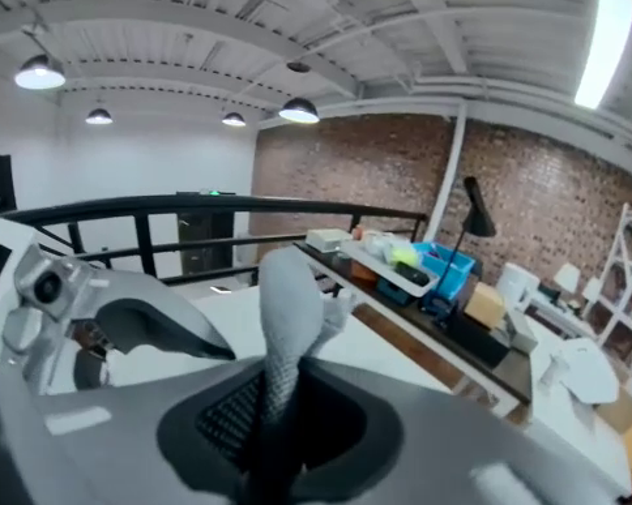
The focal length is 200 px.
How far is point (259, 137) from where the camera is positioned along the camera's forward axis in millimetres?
5368

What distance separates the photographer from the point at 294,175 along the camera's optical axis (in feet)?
14.33

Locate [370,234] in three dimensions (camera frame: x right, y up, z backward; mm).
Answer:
(299, 101, -1077)

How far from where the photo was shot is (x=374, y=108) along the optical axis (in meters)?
2.73

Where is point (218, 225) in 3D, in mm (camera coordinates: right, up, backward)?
(-2753, 810, -5120)

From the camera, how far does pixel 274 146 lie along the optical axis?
4.80 m

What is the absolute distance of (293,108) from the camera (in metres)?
2.05

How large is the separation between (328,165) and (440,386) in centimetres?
379.7

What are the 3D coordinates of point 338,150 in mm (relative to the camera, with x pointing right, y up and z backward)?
(447, 1856, -3394)

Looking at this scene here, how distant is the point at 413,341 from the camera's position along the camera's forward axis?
173.5 centimetres

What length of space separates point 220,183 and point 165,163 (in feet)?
5.43

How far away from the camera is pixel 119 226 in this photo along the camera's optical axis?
3462mm

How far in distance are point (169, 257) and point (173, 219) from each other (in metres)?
1.03

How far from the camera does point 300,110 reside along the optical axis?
6.728 feet

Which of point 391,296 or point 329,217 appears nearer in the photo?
point 391,296

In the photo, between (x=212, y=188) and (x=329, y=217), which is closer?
(x=329, y=217)

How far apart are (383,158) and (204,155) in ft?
14.98

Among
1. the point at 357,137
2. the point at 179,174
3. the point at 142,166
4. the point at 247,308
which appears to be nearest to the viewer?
the point at 247,308

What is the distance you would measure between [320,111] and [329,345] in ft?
14.04

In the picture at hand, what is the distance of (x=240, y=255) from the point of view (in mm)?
4506

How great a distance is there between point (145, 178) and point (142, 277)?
5.83 metres

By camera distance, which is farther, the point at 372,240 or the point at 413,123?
the point at 413,123

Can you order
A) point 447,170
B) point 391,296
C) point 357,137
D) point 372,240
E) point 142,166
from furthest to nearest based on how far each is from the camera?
point 142,166 > point 357,137 > point 447,170 > point 372,240 > point 391,296
